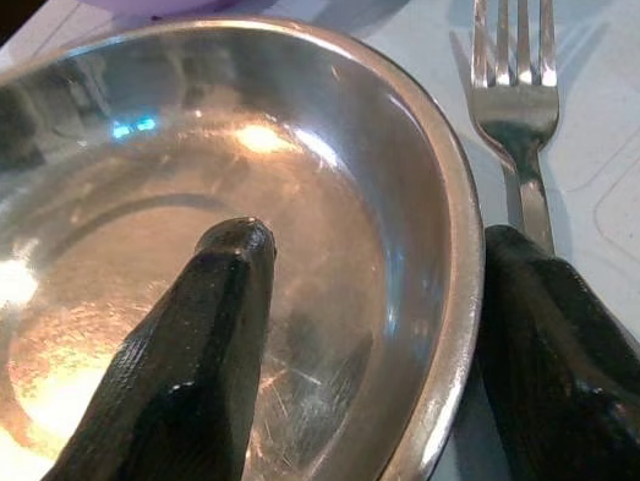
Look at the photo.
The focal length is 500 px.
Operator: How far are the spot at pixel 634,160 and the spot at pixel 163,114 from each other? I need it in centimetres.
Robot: approx. 14.2 centimetres
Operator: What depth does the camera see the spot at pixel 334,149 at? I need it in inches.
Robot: approx. 5.6 inches
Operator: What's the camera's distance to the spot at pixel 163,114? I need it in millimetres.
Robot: approx. 170 millimetres
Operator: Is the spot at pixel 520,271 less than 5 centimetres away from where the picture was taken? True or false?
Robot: false
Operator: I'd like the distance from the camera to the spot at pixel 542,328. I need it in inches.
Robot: approx. 2.7 inches
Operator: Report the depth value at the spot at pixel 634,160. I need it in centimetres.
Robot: approx. 12.0 centimetres
